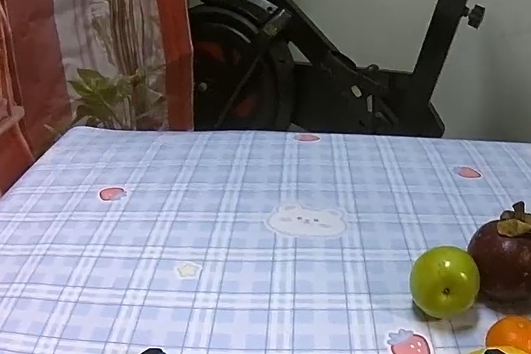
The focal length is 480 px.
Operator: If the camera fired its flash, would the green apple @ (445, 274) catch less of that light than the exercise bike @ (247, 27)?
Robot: No
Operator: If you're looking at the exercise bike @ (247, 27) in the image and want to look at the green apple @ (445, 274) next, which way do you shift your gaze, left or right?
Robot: Right
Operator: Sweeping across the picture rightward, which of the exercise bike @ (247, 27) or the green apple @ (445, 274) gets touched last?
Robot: The green apple
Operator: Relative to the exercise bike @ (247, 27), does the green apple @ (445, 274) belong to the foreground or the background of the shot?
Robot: The foreground
